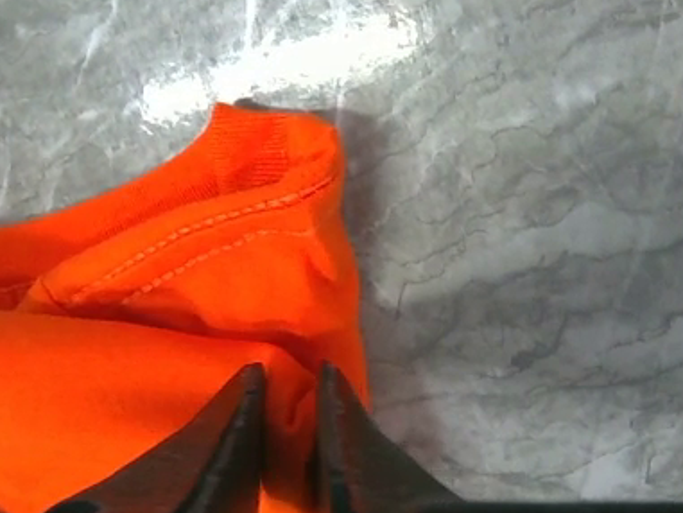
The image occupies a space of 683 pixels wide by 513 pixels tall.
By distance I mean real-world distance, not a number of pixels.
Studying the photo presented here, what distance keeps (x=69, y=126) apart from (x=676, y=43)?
134 mm

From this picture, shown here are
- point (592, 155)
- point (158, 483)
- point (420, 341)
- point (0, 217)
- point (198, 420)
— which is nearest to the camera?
point (158, 483)

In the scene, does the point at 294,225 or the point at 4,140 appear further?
the point at 4,140

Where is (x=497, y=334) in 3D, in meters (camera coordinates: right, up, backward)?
(0.034, -0.017, -0.154)

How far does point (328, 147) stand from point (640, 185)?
0.06m

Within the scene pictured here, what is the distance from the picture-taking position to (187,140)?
6.43 inches

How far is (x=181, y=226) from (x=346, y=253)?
0.118ft

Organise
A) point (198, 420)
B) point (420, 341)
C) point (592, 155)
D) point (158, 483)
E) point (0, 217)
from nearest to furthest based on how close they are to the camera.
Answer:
point (158, 483) → point (198, 420) → point (592, 155) → point (420, 341) → point (0, 217)

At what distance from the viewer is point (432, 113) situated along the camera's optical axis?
0.14 m

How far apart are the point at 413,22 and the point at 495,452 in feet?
0.32

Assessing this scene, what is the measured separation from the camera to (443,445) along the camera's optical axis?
6.52 inches

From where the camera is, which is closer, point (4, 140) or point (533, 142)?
point (533, 142)

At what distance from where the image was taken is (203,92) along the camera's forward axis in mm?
159

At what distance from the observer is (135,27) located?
159 millimetres

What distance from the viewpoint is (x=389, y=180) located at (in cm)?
15.1

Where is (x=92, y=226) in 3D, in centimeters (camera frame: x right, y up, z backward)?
(-6.2, 0.7, -17.4)

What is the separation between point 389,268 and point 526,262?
29 mm

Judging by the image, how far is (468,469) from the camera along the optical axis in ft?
0.54

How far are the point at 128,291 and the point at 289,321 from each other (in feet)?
0.14

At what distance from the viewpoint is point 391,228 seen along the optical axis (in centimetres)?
15.4

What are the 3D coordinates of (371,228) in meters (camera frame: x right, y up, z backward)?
(0.007, 0.006, -0.156)

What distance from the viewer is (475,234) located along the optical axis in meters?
0.15

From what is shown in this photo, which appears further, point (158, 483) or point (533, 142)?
point (533, 142)
